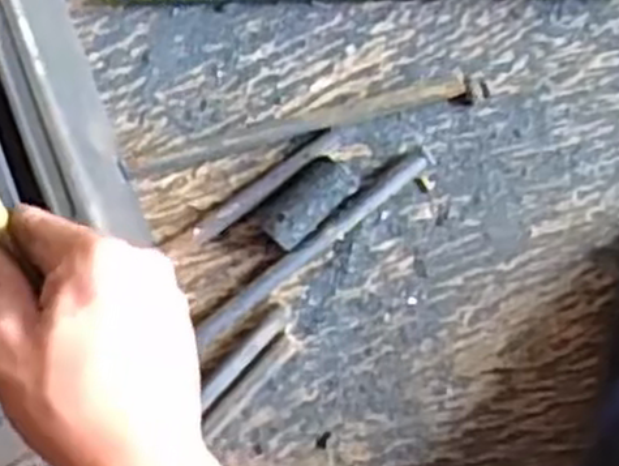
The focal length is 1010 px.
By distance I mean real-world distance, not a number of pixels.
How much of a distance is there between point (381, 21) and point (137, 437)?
12.50 inches

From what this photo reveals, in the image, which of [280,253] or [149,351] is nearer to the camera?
[149,351]

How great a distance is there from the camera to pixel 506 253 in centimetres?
57.0

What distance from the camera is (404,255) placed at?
0.576m

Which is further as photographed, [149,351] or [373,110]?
[373,110]

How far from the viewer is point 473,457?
0.569m

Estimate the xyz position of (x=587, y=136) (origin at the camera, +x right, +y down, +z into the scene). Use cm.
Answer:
(15.2, -5.3, 56.9)

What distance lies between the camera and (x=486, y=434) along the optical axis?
569 mm

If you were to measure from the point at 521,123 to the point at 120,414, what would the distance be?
0.311 m

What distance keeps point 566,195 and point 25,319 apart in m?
0.320

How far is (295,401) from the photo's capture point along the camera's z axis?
577mm

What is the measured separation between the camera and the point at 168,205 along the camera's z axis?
59.1 cm

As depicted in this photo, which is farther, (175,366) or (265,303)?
(265,303)

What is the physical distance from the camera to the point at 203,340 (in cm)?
57.9

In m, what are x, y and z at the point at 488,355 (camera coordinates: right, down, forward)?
(0.098, 0.067, 0.569)

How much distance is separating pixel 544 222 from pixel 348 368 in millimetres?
135

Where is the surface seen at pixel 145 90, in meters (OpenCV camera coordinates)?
(-0.097, -0.084, 0.594)

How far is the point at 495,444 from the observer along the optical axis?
1.865ft

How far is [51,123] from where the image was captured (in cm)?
52.9

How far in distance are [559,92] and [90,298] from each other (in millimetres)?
316

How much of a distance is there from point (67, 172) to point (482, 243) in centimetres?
23.1
